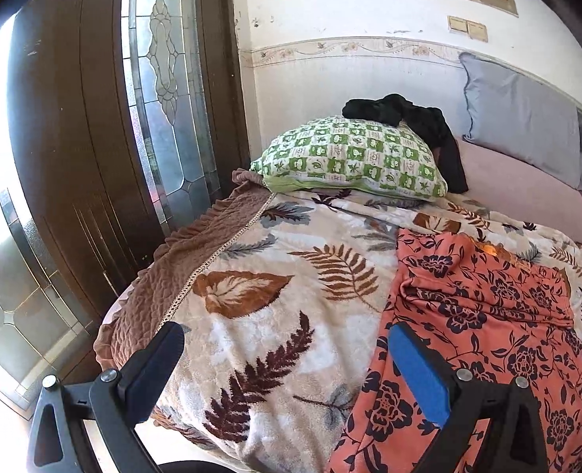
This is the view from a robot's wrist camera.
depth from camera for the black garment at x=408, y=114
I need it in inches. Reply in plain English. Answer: Approximately 24.9 in.
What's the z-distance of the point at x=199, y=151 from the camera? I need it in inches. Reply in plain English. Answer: Looks like 36.7 in.
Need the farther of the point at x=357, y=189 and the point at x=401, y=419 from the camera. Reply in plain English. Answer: The point at x=357, y=189 is further.
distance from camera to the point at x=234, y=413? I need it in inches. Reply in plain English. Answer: Roughly 8.4 in from the viewpoint.
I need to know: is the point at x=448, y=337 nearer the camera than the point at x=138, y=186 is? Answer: yes
